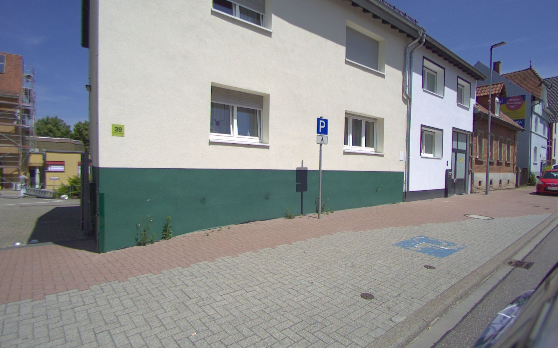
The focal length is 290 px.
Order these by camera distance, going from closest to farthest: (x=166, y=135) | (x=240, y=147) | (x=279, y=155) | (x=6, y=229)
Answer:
(x=166, y=135)
(x=240, y=147)
(x=279, y=155)
(x=6, y=229)

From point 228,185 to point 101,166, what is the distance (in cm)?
253

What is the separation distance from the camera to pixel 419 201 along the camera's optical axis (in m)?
11.3

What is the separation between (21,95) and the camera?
32345mm

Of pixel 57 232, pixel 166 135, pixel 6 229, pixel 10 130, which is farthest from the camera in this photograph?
pixel 10 130

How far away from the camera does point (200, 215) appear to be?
6.16 m

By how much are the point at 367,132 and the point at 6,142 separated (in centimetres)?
3487

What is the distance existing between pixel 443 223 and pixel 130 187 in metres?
7.41

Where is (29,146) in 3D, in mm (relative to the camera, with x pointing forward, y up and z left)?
(28781, 2333, 24538)

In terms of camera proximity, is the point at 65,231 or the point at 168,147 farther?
the point at 65,231

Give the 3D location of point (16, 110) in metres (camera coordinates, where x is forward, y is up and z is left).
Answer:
(28.45, 5.76, 25.49)

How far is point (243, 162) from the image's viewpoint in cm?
687

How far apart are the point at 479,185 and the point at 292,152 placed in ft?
49.4

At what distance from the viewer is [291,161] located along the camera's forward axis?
7736mm

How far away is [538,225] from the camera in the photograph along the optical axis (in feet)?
25.4

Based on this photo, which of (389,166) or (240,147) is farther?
(389,166)

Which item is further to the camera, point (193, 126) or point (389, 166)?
point (389, 166)

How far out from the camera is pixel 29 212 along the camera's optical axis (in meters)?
13.2

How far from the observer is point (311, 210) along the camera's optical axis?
8223 millimetres

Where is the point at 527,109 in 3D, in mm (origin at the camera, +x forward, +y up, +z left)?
(26288, 5376, -22978)

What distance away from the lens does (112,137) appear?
17.0 ft

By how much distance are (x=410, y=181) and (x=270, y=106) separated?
7.27 m

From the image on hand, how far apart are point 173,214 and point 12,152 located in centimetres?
3343
